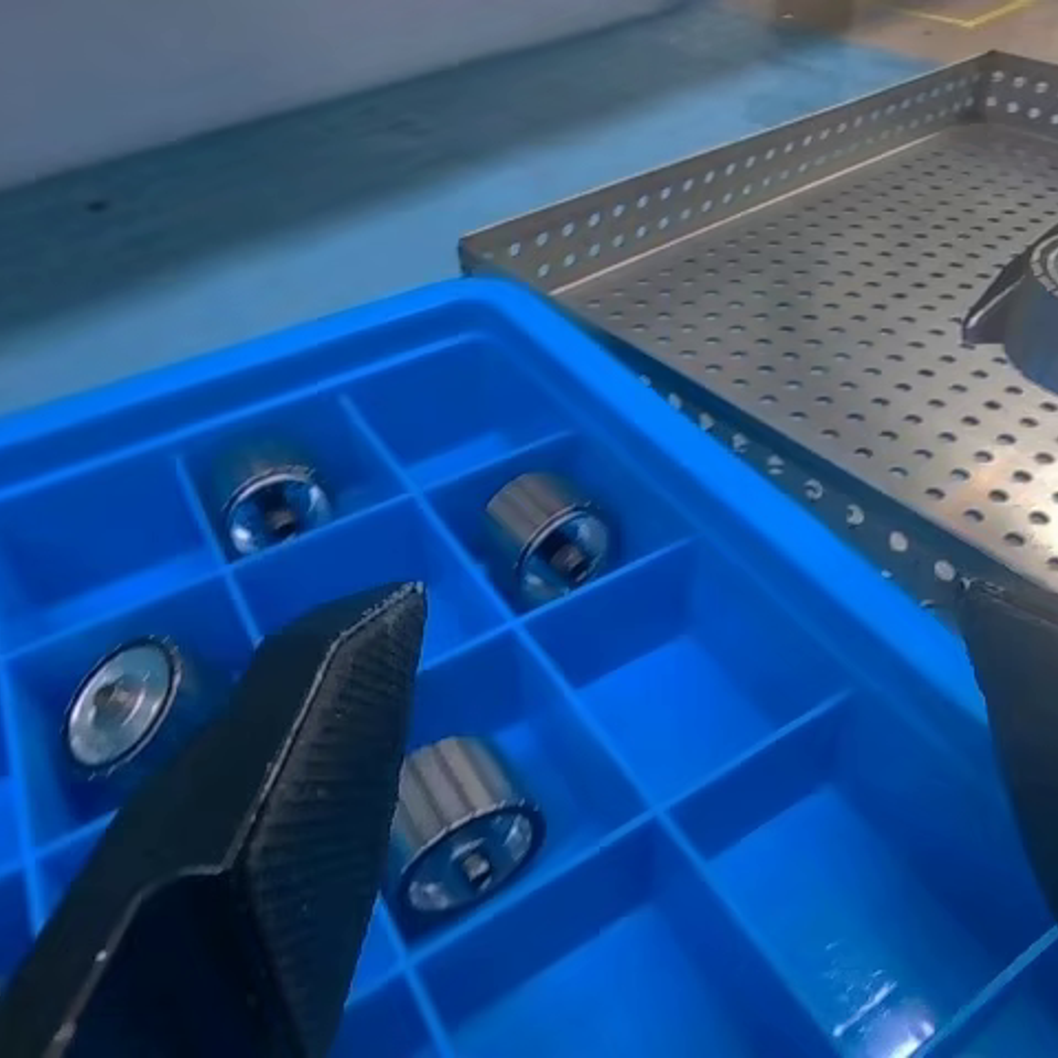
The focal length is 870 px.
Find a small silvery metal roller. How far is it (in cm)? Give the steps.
Pixel: (547, 534)
Edges: (495, 558), (593, 509)
Size in the image = √((593 − 495)² + (558 − 509)²) = 110 px
True size ≈ 2.9 cm
Distance from the camera = focal length × true size / size in the image = 870 × 2.9 / 110 = 22.9 cm
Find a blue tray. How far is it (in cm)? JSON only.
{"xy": [779, 869], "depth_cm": 18.3}
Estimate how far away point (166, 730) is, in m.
0.19
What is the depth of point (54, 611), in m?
0.24
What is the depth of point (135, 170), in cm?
53.0
